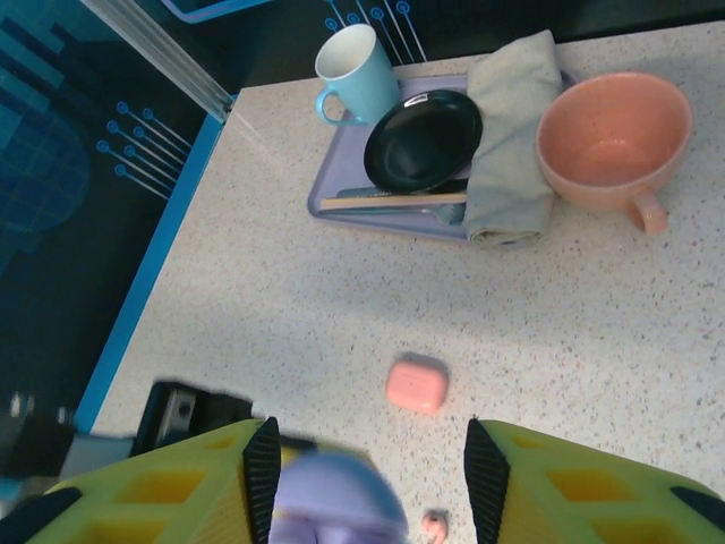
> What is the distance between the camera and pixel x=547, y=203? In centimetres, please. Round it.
42 cm.
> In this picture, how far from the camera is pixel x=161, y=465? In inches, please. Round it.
3 in.
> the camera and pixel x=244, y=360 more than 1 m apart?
No.
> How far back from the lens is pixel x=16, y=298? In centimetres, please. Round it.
62 cm.
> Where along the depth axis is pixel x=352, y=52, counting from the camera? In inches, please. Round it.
22 in.
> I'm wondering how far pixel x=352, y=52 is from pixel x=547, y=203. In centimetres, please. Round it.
31 cm.
